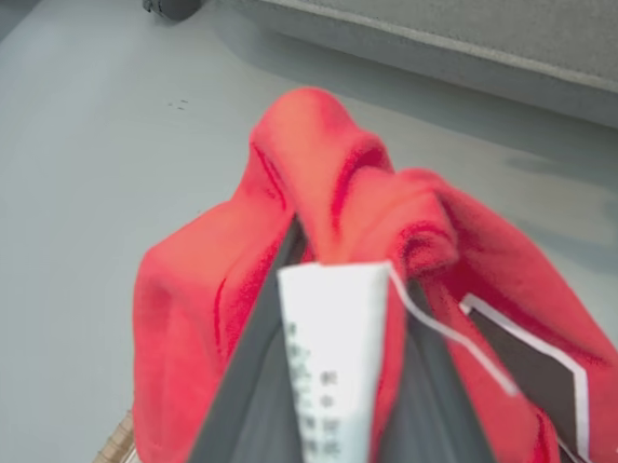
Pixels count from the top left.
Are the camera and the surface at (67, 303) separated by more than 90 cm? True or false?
false
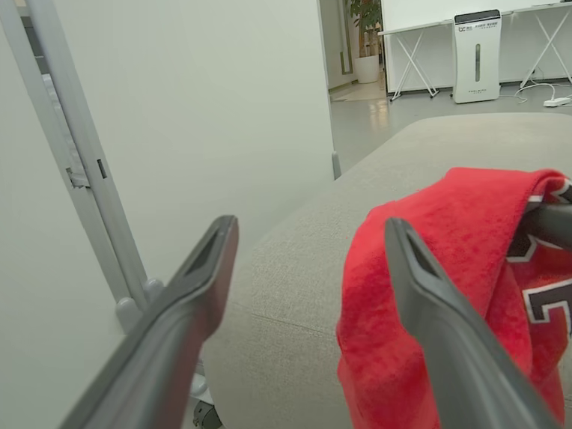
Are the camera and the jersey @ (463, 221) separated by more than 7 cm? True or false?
true
